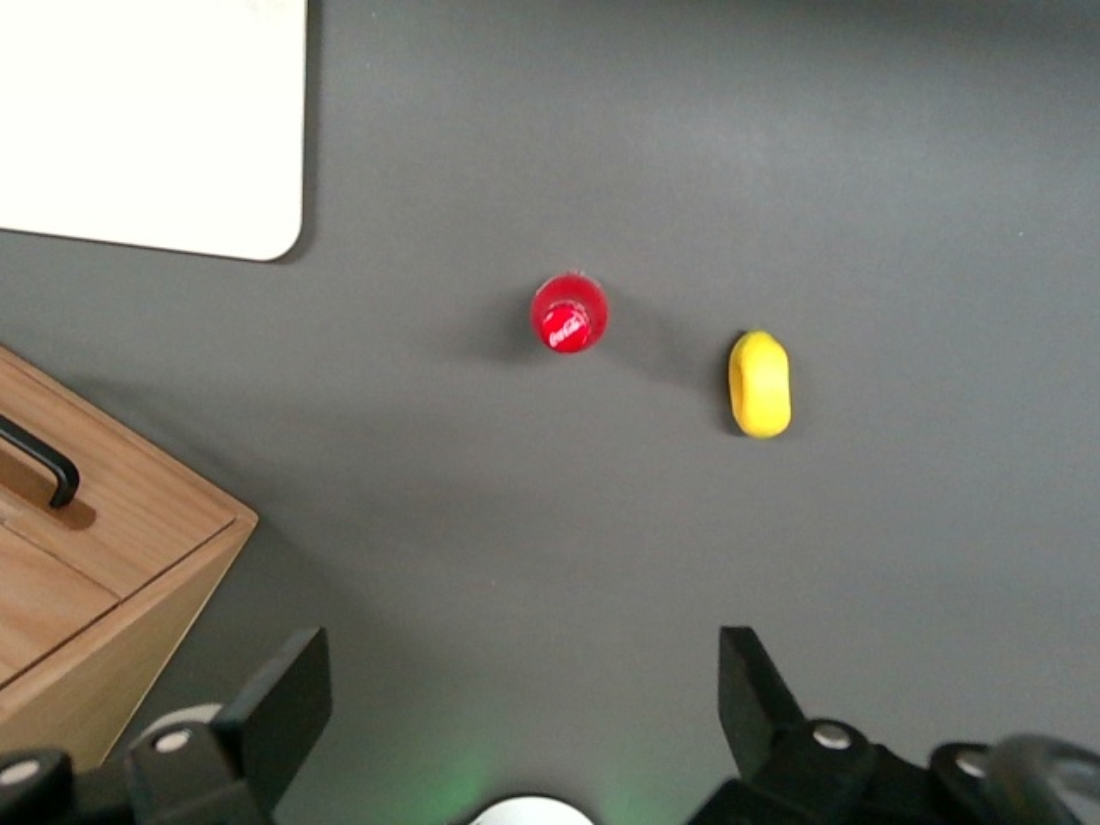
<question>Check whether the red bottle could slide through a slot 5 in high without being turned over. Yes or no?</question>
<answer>no</answer>
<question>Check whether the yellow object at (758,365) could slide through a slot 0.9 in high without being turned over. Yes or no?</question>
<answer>no</answer>
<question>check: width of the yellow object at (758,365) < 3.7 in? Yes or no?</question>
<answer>yes</answer>
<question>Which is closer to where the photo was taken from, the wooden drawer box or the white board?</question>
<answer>the wooden drawer box</answer>
